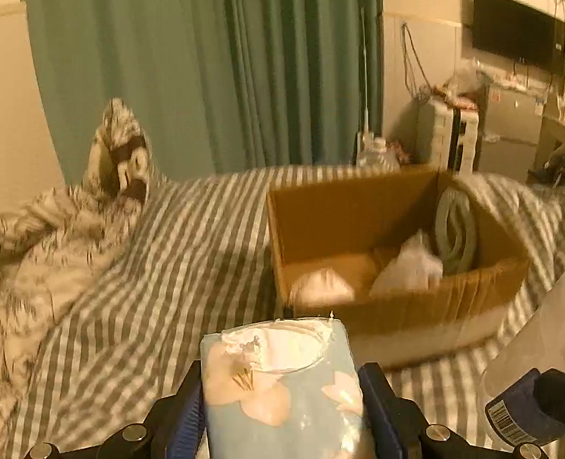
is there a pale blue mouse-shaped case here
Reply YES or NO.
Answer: NO
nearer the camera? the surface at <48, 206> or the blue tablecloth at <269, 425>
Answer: no blue tablecloth in this image
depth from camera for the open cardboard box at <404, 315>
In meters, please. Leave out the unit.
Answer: 0.225
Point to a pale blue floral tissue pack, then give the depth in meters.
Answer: <292, 434>, 0.079 meters
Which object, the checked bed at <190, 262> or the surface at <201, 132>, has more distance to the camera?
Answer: surface at <201, 132>
